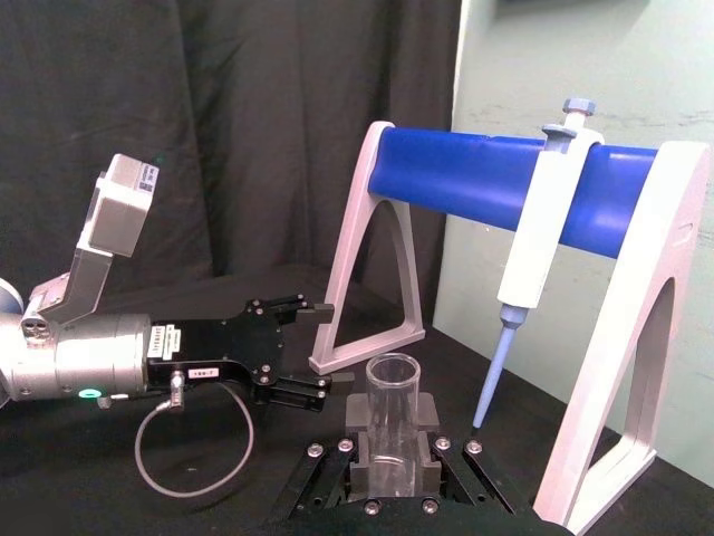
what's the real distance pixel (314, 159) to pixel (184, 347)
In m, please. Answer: 0.549
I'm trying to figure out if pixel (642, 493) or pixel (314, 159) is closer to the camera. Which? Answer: pixel (642, 493)
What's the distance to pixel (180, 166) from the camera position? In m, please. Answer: 0.688
